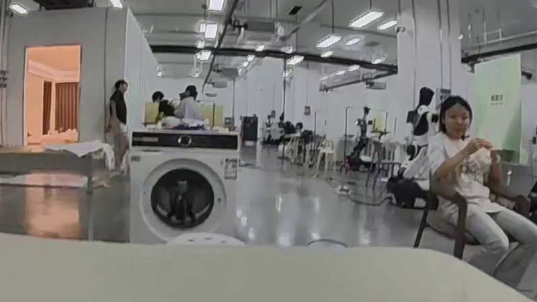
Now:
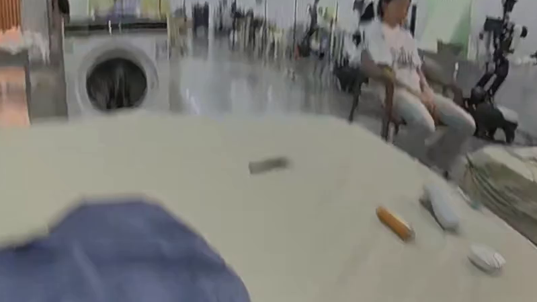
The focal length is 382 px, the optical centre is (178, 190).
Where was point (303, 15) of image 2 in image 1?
[352, 127]
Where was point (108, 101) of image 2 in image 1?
[169, 213]
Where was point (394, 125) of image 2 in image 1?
[466, 245]
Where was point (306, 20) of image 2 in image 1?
[355, 133]
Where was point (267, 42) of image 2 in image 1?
[317, 154]
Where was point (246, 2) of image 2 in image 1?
[295, 115]
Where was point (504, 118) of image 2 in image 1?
out of view
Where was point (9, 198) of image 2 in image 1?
out of view
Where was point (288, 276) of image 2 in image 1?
out of view
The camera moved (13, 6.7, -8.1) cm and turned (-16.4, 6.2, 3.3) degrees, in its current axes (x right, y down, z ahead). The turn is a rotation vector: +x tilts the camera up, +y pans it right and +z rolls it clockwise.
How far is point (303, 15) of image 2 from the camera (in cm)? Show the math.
Match in image 1: (352, 127)
Lens distortion: too large to triangulate
Depth ≈ 736.3 cm
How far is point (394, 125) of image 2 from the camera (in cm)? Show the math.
Match in image 1: (466, 245)
Lens distortion: too large to triangulate
Depth ≈ 182.1 cm
